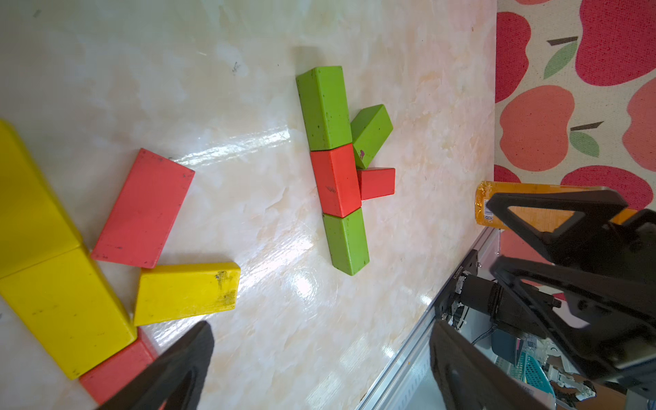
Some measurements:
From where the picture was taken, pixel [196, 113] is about 152 millimeters away.
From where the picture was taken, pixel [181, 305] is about 148 millimeters away.
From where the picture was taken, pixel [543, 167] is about 576 millimeters away.
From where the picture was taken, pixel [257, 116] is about 179 millimeters away.
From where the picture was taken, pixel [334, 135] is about 197 millimeters away.
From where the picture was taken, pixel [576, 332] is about 173 millimeters away.
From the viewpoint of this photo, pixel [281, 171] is 199 millimeters away.
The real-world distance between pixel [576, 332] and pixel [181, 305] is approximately 278 millimeters.
